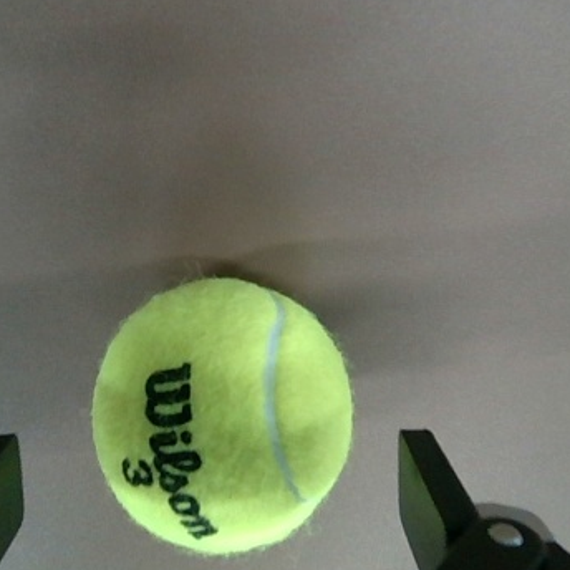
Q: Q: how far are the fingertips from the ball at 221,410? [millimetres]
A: Approximately 32 mm.
